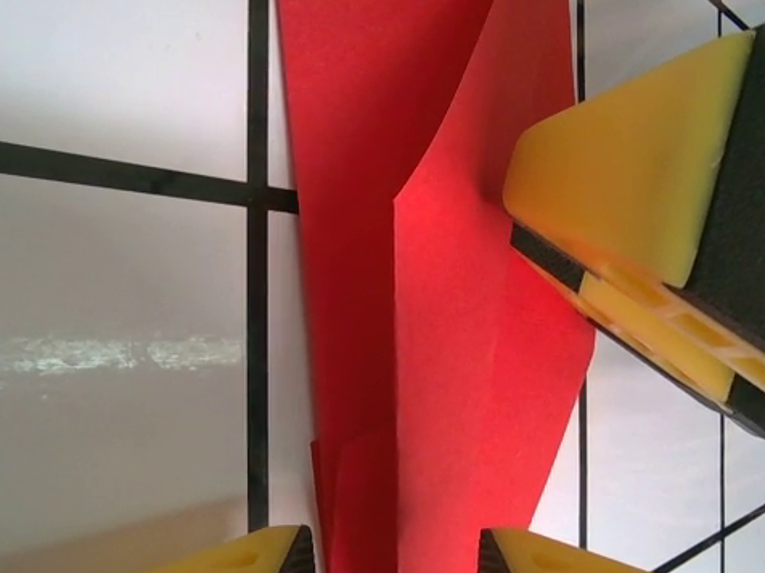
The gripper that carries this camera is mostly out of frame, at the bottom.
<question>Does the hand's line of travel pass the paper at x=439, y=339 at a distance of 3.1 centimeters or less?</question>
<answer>yep</answer>
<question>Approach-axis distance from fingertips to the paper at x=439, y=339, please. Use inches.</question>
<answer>Close to 1.4 inches.</answer>
